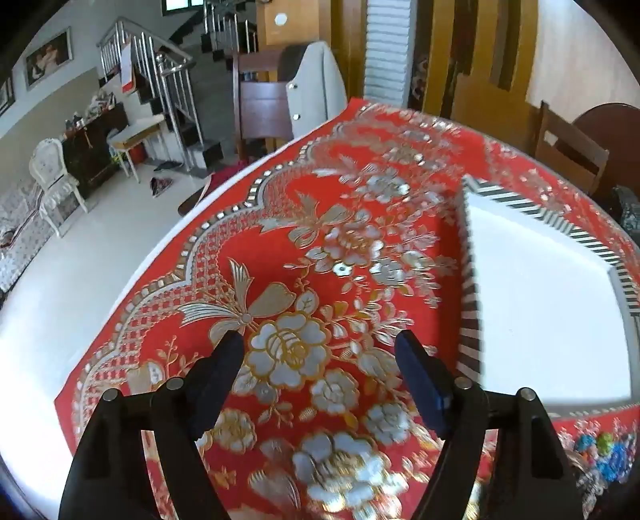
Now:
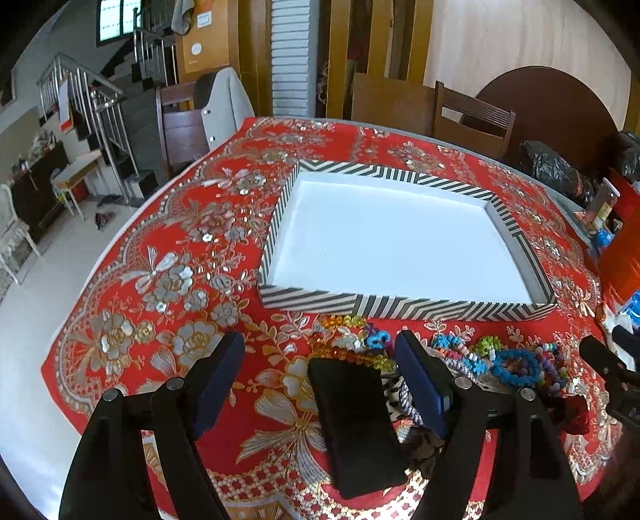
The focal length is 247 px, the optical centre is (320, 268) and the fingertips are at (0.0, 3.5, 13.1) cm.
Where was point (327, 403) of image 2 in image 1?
out of view
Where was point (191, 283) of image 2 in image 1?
[324, 356]
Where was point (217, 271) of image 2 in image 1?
[368, 341]
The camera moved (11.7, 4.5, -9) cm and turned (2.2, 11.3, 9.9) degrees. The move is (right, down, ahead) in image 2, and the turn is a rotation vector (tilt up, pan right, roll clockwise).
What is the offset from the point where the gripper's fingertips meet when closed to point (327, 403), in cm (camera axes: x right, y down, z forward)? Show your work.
In image 1: out of view, so can't triangulate
Estimated depth ≈ 14.1 cm
Right of the camera ≈ 0.5 cm
Down from the camera ≈ 8.6 cm
From the fingertips = (right, down, depth) − fingertips = (0.5, 8.6, 14.1) − (0.0, 3.5, 13.1) = (0.5, 5.1, 1.0) cm
If I closed now, would that point be between the fingertips? no
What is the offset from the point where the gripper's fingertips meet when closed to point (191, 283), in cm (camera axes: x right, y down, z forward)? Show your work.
In image 1: (324, 356)
Lens distortion: too large to triangulate
Estimated depth ≈ 23.1 cm
Right of the camera ≈ -13.4 cm
Down from the camera ≈ 1.5 cm
From the fingertips = (right, down, depth) − fingertips = (-13.4, 1.5, 23.1) − (0.0, 3.5, 13.1) = (-13.4, -2.0, 10.0) cm
If I closed now, would that point be between the fingertips? no
